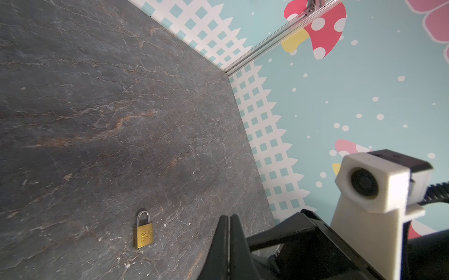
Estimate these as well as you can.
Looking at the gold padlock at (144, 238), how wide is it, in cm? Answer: 2.3 cm.
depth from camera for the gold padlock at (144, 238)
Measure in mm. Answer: 216 mm.
